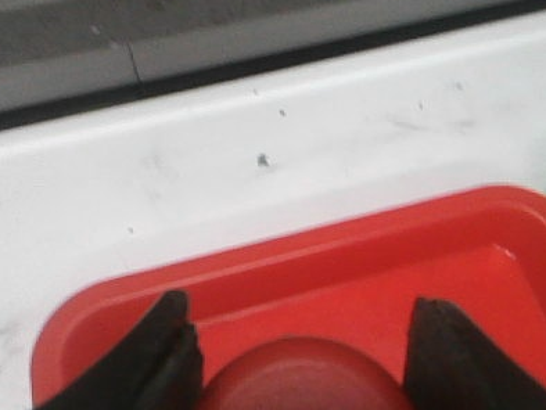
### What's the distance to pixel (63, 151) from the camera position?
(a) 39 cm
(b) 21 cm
a

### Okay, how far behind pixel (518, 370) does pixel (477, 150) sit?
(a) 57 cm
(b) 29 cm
b

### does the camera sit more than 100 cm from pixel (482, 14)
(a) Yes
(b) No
b

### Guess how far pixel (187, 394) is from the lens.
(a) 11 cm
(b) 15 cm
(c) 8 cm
a

